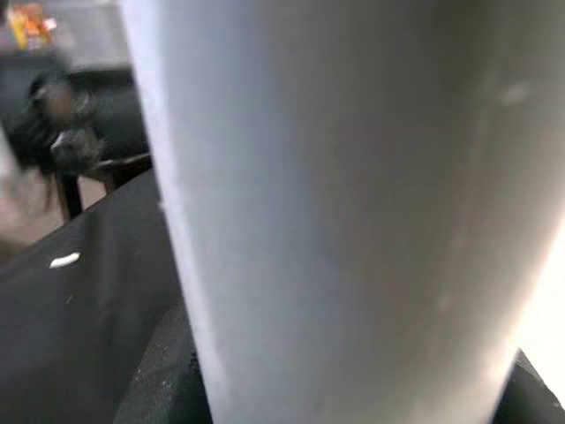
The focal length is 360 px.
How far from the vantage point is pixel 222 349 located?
0.062m

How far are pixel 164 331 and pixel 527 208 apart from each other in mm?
65

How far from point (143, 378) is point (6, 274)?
0.794 feet

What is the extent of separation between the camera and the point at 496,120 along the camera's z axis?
43mm

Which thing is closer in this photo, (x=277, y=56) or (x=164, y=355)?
(x=277, y=56)

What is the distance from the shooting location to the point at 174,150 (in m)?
0.052

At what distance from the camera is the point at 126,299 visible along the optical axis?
0.221 m

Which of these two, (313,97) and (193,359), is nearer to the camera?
(313,97)

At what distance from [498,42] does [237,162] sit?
0.110ft

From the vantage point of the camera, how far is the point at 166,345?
0.067m

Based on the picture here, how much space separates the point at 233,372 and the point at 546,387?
0.179 ft

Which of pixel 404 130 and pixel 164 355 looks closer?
pixel 404 130

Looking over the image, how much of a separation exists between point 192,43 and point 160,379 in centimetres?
5.4

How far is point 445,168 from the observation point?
4.4 cm

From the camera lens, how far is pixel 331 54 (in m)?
0.041

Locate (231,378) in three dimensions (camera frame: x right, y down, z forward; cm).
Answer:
(-0.9, 3.0, 6.3)

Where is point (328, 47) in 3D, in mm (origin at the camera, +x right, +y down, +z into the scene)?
(5, -18, 40)

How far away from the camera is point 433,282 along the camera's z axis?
5.0 centimetres

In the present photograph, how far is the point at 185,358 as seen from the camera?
0.065m

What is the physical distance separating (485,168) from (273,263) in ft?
0.100

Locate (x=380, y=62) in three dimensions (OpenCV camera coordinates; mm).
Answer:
(11, -17, 40)
